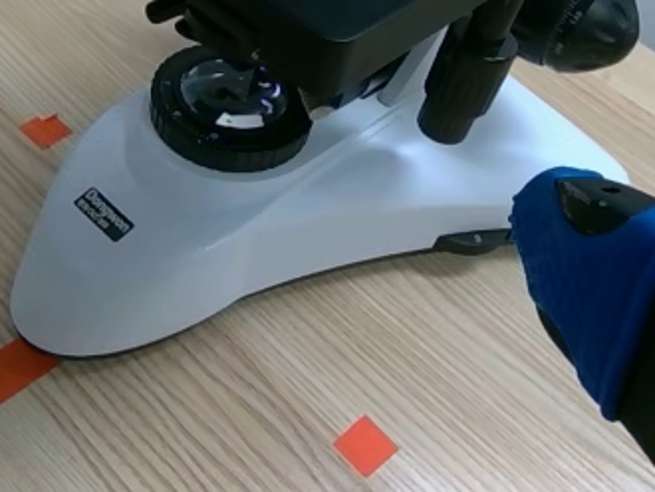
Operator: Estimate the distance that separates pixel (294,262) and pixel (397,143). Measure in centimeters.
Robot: 6.6 cm or so.
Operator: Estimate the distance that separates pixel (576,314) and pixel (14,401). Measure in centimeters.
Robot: 23.9 cm or so.
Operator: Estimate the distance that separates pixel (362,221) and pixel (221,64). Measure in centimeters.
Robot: 8.5 cm or so.
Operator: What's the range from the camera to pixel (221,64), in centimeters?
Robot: Estimated at 30.1 cm.
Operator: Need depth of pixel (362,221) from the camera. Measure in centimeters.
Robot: It's about 31.8 cm away.
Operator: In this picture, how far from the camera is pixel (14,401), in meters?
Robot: I'd say 0.289 m.
